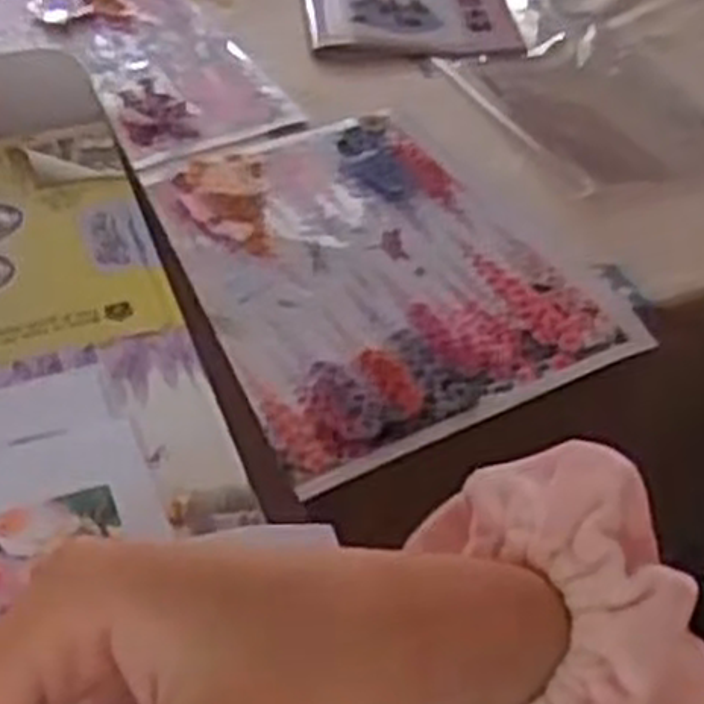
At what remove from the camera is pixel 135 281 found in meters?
0.356

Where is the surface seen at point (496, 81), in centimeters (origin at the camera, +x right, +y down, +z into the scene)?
(14.1, -26.4, 115.2)

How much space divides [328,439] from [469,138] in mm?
404

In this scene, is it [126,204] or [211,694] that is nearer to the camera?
[211,694]

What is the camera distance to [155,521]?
0.942 feet

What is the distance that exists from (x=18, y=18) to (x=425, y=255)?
519mm

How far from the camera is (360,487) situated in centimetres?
75.6

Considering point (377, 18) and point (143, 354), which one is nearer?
point (143, 354)

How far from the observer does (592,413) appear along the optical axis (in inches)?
34.06

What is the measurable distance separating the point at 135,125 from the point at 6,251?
26.83 inches

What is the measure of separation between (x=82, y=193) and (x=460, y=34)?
0.901 m

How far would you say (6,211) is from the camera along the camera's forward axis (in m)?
0.379

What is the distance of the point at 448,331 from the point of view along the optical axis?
2.806 ft

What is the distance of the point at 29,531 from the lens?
0.916 feet

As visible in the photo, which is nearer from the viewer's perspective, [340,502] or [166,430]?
[166,430]

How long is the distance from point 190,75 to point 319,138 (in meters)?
0.152

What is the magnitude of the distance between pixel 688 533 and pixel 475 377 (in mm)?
392

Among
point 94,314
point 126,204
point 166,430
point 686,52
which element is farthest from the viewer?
point 686,52

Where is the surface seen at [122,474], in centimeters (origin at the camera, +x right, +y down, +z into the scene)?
(-5.8, 3.1, 29.6)

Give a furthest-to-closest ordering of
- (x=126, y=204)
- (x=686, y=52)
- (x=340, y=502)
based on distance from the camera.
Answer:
(x=686, y=52), (x=340, y=502), (x=126, y=204)

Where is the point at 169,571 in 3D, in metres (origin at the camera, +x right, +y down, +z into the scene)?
(-0.032, 0.039, 0.208)

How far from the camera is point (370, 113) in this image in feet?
3.541

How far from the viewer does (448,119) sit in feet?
3.559
